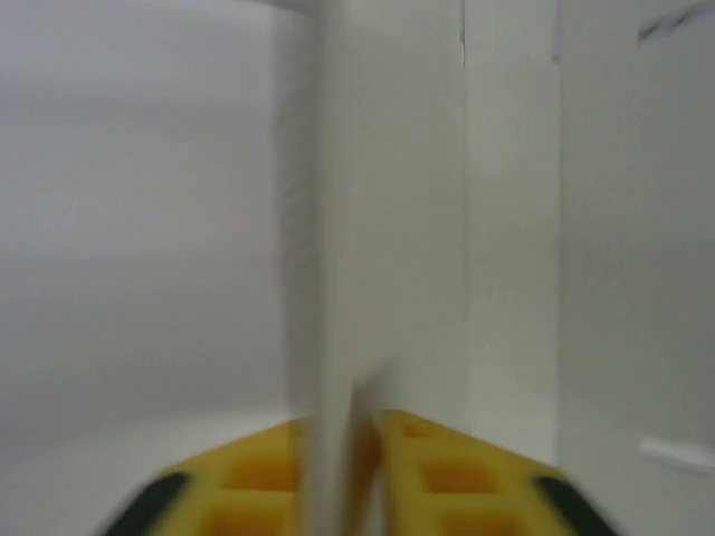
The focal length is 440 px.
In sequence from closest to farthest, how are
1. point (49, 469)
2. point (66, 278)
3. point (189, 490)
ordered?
point (189, 490)
point (49, 469)
point (66, 278)

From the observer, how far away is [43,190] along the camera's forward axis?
253mm

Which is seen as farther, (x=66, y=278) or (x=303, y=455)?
(x=66, y=278)

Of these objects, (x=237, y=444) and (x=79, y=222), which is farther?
(x=79, y=222)

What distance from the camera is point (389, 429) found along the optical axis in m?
0.079

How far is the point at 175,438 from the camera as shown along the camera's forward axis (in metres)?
0.220

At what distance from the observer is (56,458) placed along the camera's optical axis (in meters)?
0.200

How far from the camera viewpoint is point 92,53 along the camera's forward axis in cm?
27.8

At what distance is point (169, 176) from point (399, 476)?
0.868ft

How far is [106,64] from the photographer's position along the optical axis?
28.0 centimetres

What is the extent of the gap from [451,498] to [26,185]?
0.951ft

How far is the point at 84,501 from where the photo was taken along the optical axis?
0.641 feet

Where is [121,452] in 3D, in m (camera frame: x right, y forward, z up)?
(-0.112, 0.209, -0.089)

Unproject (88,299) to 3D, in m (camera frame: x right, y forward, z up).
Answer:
(-0.145, 0.237, -0.017)

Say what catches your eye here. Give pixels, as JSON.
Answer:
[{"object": "card panel", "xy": [391, 225]}]

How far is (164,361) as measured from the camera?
236 millimetres

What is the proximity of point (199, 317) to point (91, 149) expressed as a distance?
126mm
